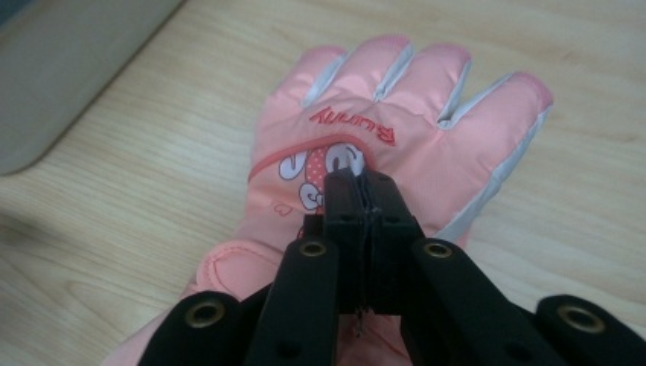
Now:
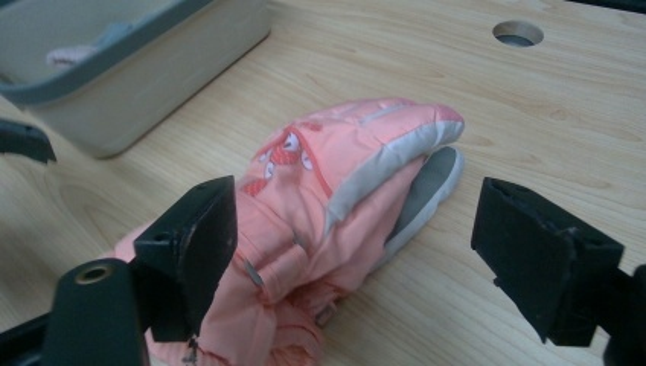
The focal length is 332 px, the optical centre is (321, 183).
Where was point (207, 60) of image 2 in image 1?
[135, 16]
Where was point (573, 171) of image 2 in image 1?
[598, 125]
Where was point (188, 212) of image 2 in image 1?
on the gripper
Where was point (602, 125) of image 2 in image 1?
[616, 67]
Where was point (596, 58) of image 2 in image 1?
out of view
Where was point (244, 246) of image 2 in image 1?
hidden
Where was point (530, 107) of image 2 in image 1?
[540, 52]
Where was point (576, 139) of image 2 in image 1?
[594, 86]
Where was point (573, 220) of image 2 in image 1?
on the gripper
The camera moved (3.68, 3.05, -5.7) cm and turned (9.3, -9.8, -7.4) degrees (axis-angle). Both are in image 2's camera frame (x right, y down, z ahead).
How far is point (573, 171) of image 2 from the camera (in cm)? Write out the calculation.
Match in image 1: (598, 125)
Lens distortion: small
Without the rotation = (598, 125) rotated by (-9.3, 9.8, 7.4) degrees = (712, 220)
Disparity in x = 712 - 573 = 139 px
Pixels from centre = 712 - 321 = 391 px
Depth = (focal length * move right - pixels from centre * move ahead) / disparity = (332 * 3.68 - 391 * (-5.7)) / 139 = (1221.76 - (-2228.7)) / 139 = 3450.46 / 139 = 24.8 cm
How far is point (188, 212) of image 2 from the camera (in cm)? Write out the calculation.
Match in image 1: it moves with the camera, so can't triangulate
Depth by eye ~ 7.7 cm
